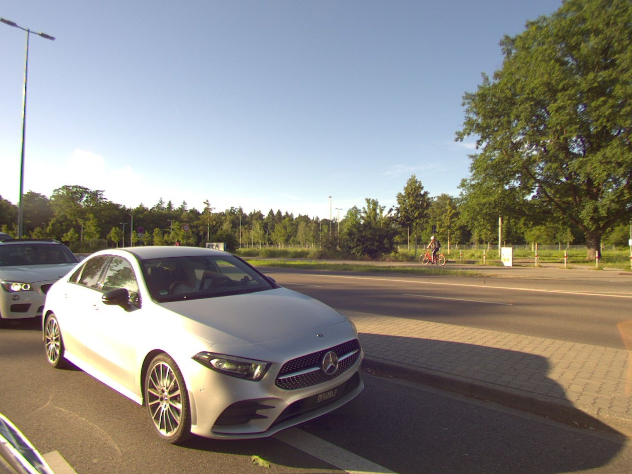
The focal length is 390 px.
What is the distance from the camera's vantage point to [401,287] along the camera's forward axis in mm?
12804

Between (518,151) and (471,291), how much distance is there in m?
24.9

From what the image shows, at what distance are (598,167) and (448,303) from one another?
22192 millimetres

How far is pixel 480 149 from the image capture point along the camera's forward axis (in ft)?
110

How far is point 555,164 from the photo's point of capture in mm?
29202

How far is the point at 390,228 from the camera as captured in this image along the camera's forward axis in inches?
1214

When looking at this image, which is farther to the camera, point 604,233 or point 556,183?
point 556,183

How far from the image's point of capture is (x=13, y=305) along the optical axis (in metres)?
6.65

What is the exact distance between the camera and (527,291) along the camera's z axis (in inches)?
443

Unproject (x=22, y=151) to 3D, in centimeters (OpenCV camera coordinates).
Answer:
(-1501, -425, 2033)

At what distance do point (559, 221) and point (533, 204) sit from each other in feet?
28.3

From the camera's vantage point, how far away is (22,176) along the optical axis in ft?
66.7

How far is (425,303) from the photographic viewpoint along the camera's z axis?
30.5ft

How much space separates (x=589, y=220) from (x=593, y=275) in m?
14.5

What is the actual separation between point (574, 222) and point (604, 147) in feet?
20.4

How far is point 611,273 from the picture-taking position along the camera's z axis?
1923 centimetres

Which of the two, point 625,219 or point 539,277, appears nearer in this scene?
point 539,277

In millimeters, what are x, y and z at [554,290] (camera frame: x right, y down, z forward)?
(6954, 1529, 11401)

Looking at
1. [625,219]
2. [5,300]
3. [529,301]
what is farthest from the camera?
[625,219]

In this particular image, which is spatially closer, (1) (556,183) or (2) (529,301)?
(2) (529,301)

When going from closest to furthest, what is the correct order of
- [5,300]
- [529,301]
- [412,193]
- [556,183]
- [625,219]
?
[5,300]
[529,301]
[412,193]
[625,219]
[556,183]

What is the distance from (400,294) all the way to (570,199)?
1328 inches

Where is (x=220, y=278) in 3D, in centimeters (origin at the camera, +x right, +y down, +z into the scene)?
(-119, 50, 494)
